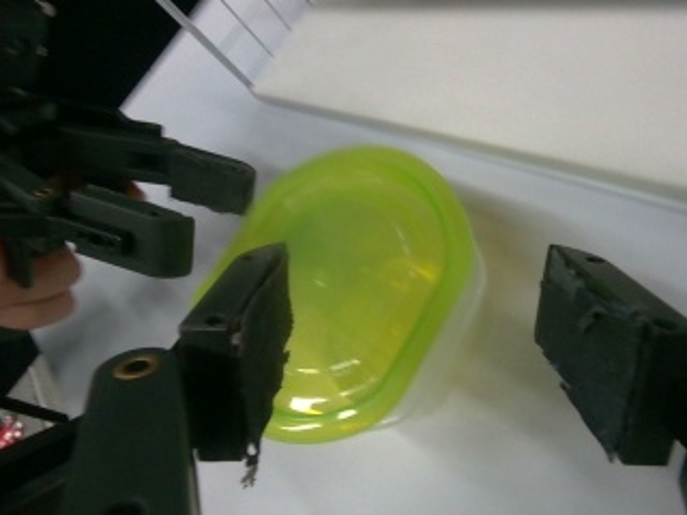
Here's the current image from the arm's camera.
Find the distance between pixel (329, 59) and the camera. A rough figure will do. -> roughly 12 in
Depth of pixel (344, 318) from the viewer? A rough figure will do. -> roughly 6 in
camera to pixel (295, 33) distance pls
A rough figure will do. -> roughly 13 in
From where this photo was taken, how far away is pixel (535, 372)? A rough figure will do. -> roughly 6 in
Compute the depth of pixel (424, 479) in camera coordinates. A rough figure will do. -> roughly 7 in
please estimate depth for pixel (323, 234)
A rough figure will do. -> roughly 7 in
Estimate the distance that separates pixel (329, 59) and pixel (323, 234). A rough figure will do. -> roughly 7 in
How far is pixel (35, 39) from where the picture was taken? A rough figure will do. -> roughly 8 in
